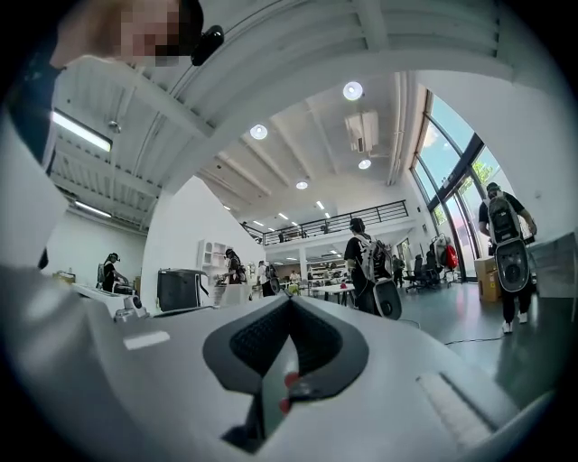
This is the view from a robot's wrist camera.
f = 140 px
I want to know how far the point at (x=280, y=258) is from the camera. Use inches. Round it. 283 in from the camera.
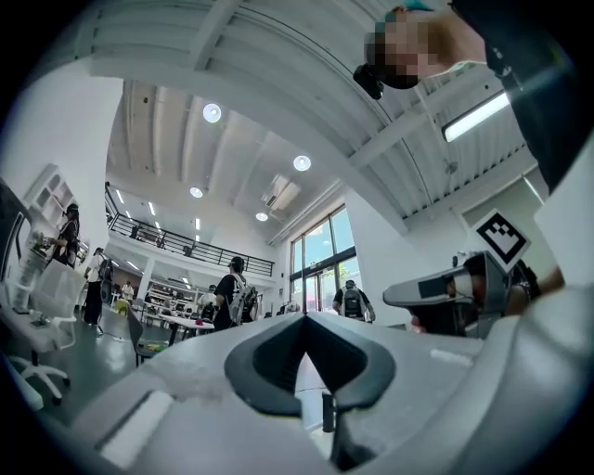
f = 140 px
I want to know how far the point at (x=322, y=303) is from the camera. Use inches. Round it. 162 in from the camera.
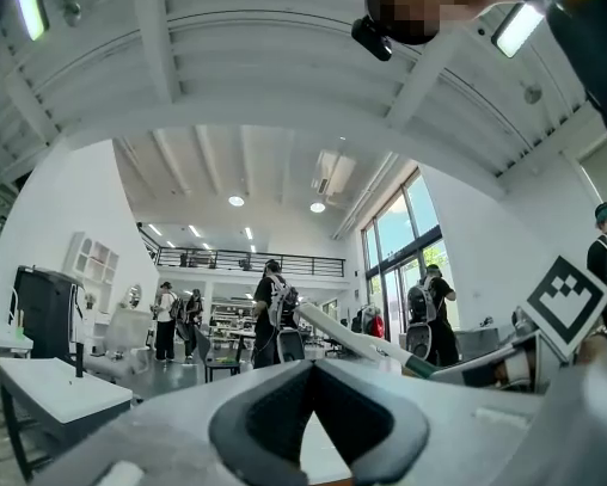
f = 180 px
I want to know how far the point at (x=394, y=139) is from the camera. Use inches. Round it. 55 in from the camera.
